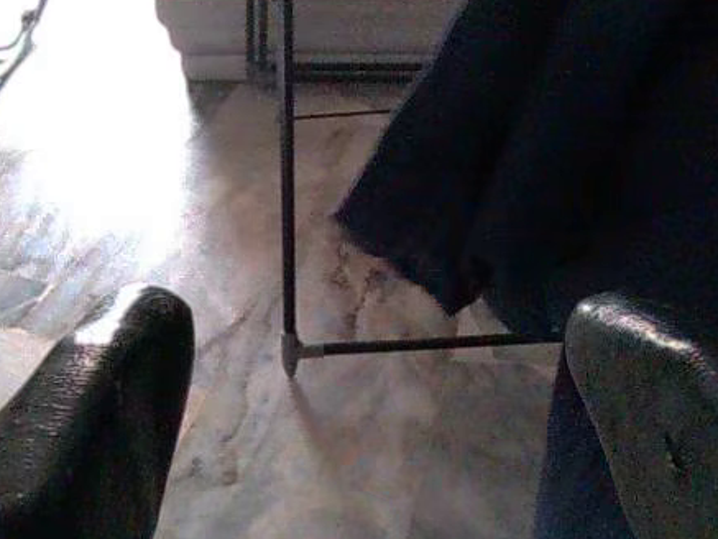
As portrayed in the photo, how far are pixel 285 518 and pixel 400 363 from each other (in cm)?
27.7

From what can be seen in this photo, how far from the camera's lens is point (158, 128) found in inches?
51.50

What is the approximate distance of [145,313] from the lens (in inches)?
3.30

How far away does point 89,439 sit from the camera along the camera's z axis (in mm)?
62

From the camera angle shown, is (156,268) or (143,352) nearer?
(143,352)

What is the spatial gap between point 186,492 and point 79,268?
42.2 cm

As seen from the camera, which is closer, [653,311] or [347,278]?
[653,311]

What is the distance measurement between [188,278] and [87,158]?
0.38m

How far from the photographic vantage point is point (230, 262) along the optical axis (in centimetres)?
105.9

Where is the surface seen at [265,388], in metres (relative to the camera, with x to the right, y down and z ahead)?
(-0.126, 0.161, 0.895)

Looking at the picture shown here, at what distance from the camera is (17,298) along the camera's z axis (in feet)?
3.16

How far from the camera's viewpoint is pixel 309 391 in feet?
2.95

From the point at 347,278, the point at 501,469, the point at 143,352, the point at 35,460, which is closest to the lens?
the point at 35,460

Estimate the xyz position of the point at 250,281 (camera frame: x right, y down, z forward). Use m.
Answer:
(-0.168, 0.019, 1.030)

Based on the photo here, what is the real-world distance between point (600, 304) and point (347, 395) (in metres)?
0.82

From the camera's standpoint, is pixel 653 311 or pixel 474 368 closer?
pixel 653 311

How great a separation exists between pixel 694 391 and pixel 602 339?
22 mm

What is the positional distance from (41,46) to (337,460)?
1.22m

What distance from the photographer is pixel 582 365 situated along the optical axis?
0.10m

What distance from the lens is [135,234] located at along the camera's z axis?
1.08m

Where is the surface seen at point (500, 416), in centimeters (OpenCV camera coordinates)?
(19.1, 20.0, 90.4)

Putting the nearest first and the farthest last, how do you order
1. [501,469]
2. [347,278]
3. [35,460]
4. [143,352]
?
[35,460]
[143,352]
[501,469]
[347,278]

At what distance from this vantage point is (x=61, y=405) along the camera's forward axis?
64 millimetres
